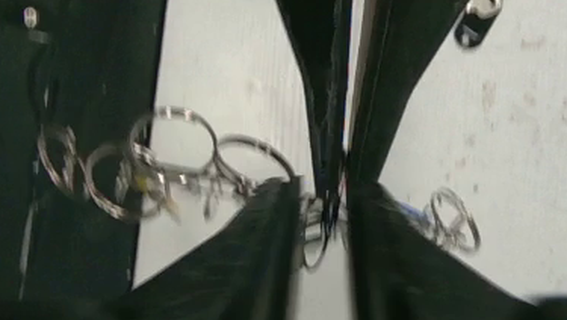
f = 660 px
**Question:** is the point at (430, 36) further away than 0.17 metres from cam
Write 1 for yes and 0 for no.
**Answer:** 0

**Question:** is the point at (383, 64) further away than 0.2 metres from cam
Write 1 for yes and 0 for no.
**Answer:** 0

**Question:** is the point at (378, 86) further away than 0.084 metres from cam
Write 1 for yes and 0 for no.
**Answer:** 1

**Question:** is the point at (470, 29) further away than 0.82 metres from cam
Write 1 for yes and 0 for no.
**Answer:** 0

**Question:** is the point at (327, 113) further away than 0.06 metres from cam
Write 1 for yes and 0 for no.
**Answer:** 1

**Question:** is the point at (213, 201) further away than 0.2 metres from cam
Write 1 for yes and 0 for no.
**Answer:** 1

